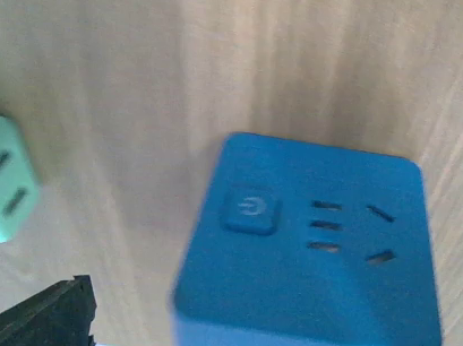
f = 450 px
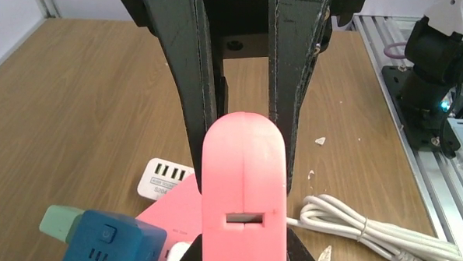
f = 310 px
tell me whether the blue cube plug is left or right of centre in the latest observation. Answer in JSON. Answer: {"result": "left"}
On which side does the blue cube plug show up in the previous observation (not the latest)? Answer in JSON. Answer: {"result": "right"}
